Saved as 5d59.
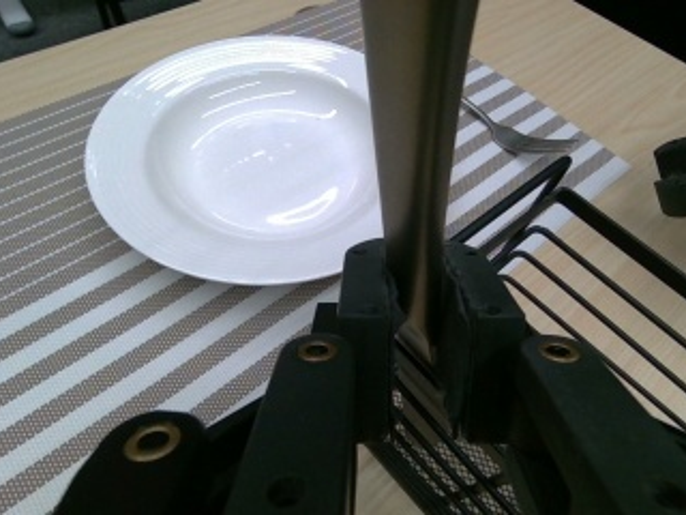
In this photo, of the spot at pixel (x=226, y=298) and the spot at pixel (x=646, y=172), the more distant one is the spot at pixel (x=646, y=172).
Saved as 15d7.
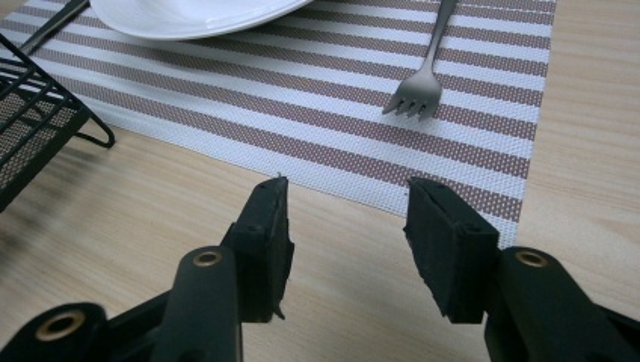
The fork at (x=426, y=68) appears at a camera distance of 18.7 cm.
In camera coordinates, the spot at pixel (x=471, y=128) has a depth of 16.5 cm.
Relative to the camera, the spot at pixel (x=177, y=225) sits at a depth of 16.3 cm.
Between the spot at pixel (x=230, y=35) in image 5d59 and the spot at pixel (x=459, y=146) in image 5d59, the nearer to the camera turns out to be the spot at pixel (x=459, y=146) in image 5d59.
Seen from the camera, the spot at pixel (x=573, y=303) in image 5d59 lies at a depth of 27.2 cm.
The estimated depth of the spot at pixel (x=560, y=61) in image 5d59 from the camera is 41.1 cm.
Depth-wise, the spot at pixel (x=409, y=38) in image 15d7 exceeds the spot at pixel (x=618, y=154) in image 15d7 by 6.2 cm.
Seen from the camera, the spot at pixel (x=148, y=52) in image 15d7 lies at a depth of 24.6 cm.
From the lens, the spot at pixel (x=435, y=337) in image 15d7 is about 12.1 cm away.
